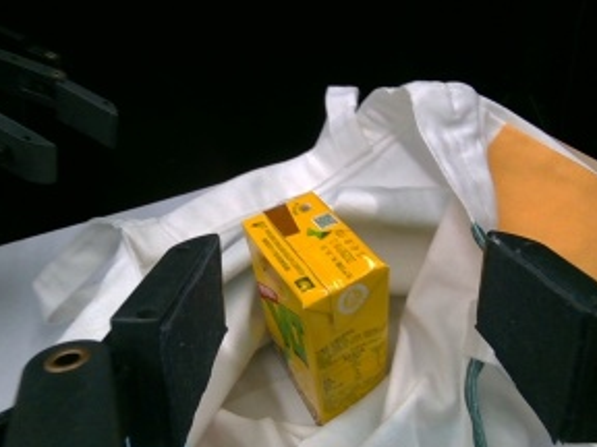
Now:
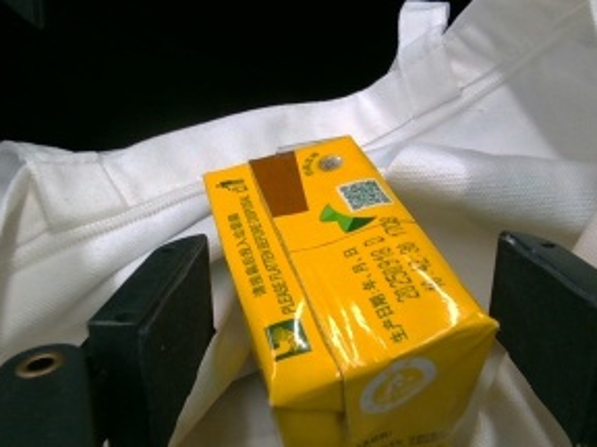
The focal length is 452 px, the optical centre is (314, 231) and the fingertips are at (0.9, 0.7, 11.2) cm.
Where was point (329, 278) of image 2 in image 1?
[316, 259]
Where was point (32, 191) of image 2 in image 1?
[130, 245]
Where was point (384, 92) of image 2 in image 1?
[323, 152]
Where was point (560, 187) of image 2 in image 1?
[426, 203]
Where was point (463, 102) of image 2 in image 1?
[374, 154]
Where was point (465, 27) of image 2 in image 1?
[368, 110]
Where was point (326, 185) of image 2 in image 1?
[306, 218]
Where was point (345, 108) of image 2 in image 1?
[298, 165]
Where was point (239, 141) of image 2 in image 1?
[236, 198]
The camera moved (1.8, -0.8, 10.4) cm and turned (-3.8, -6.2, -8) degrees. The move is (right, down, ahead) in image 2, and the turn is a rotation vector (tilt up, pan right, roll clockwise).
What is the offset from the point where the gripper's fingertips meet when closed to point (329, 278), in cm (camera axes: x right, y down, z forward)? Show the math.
Match in image 1: (316, 259)
Lens distortion: small
Without the rotation = (316, 259) rotated by (3.8, 6.2, 8) degrees = (363, 233)
Disparity in y = 233 - 278 = -45 px
Pixels from centre = 233 - 231 = 2 px
Depth = (focal length * move down - pixels from centre * move ahead) / disparity = (452 * (-0.8) - 2 * 10.4) / (-45) = (-361.6 - 20.8) / (-45) = -382.4 / (-45) = 8.5 cm
Right of the camera = (x - centre x) * depth / focal length = (329 - 314) * 8.5 / 452 = 0.3 cm
Down from the camera = (y - centre y) * depth / focal length = (278 - 231) * 8.5 / 452 = 0.9 cm
From the fingertips = (right, down, depth) - fingertips = (0.3, 0.9, 8.5) - (0.9, 0.7, 11.2) = (-0.6, 0.2, -2.7) cm
Between the fingers? maybe
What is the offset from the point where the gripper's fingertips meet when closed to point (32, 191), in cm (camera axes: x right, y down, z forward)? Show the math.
Match in image 1: (130, 245)
Lens distortion: small
Without the rotation = (130, 245) rotated by (3.8, 6.2, 8) degrees = (186, 194)
Disparity in x = 186 - 32 = 154 px
Pixels from centre = 186 - 314 = -128 px
Depth = (focal length * move right - pixels from centre * move ahead) / disparity = (452 * 1.8 - (-128) * 10.4) / 154 = (813.6 - (-1331.2)) / 154 = 2144.8 / 154 = 13.9 cm
Right of the camera = (x - centre x) * depth / focal length = (32 - 314) * 13.9 / 452 = -8.7 cm
Down from the camera = (y - centre y) * depth / focal length = (191 - 231) * 13.9 / 452 = -1.2 cm
From the fingertips = (right, down, depth) - fingertips = (-8.7, -1.2, 13.9) - (0.9, 0.7, 11.2) = (-9.6, -1.9, 2.7) cm
Between the fingers? no
